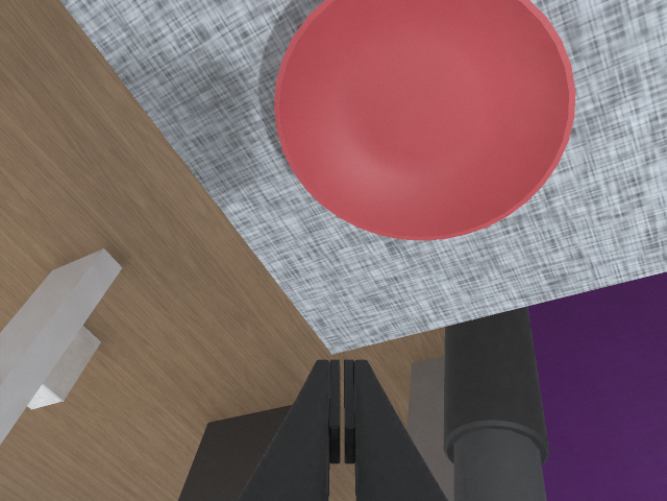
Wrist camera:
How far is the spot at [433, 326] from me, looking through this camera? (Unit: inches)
17 inches

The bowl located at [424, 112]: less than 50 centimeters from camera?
yes

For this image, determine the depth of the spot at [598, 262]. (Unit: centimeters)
37 centimeters

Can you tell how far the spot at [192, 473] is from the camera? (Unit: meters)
2.08 meters

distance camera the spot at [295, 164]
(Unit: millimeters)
326 millimeters

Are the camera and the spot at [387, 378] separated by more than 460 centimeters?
no

